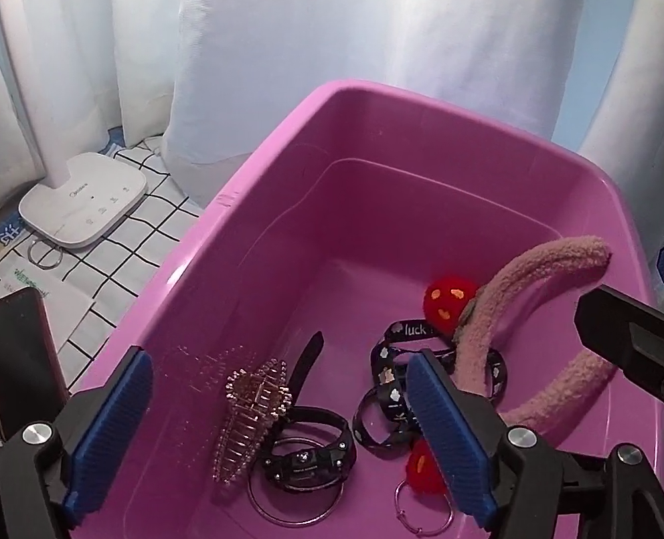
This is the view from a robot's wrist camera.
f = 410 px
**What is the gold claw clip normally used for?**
holding hair in place

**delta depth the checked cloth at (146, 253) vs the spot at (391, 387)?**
The checked cloth at (146, 253) sits 8 centimeters further back.

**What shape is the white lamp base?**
a rounded square

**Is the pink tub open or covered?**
open

